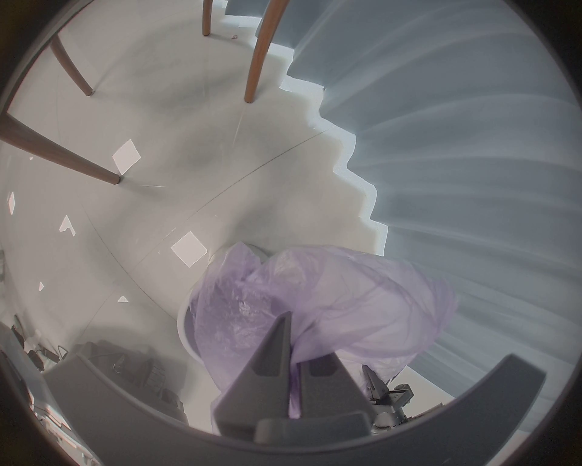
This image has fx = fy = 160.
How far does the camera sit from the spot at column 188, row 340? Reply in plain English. 18 centimetres or so.
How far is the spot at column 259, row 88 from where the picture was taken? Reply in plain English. I'd say 36 centimetres.
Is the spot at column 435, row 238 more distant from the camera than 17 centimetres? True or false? true
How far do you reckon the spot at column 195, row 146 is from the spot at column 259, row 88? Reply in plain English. Straight line: 26 centimetres.
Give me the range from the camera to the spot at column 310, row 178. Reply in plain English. The depth is 47 centimetres.
